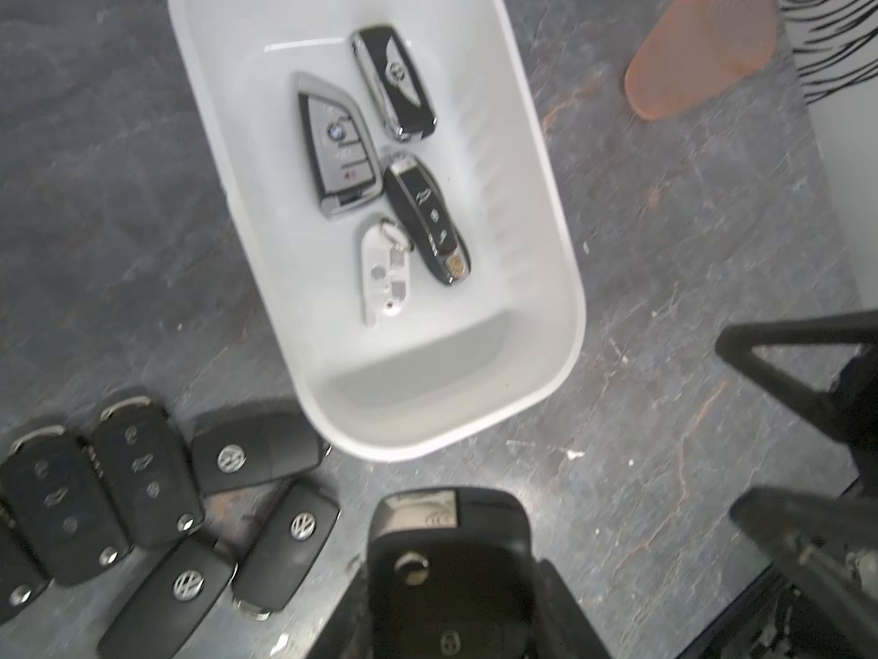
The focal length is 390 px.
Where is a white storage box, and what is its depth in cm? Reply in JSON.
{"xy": [400, 386], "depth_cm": 25.3}
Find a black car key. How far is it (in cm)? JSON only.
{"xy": [138, 447], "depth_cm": 19.2}
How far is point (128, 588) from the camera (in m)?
0.201
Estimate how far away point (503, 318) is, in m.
0.279
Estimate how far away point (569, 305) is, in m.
0.231
